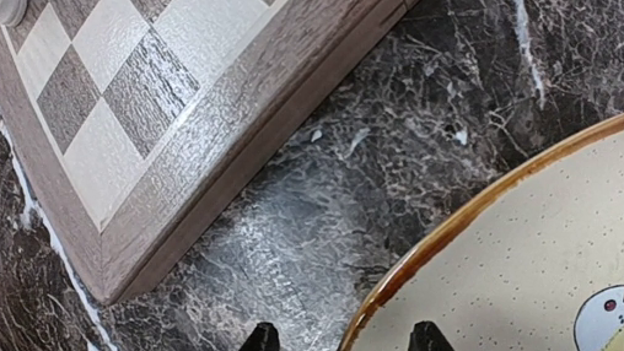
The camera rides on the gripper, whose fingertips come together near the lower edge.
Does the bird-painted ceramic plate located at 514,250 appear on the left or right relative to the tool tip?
right
